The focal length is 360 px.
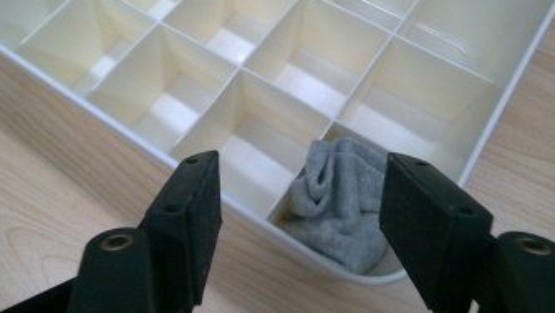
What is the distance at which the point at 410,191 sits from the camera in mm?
86

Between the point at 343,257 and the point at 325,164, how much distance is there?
0.162 ft

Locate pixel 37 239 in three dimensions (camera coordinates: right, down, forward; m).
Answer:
(-0.143, 0.049, 0.209)

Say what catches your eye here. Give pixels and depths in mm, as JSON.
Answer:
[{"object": "balled grey sock", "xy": [340, 206], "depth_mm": 185}]

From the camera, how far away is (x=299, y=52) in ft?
0.830

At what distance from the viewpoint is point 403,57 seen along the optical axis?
8.26 inches

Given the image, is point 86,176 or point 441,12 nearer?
point 86,176

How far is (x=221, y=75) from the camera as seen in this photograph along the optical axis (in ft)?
0.711

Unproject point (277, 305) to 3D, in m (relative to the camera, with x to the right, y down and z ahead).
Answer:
(0.000, 0.081, 0.192)

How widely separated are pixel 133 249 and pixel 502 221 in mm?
214

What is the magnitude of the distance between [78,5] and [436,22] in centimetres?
23.4

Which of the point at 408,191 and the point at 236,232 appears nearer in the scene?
the point at 408,191

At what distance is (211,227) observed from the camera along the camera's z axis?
87mm

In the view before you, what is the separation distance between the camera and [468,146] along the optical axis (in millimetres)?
157

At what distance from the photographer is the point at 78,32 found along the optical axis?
0.231 meters

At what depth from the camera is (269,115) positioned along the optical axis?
0.729 ft

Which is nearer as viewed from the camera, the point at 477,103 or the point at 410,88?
the point at 477,103

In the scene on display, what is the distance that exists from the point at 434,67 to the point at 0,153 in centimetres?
27.3
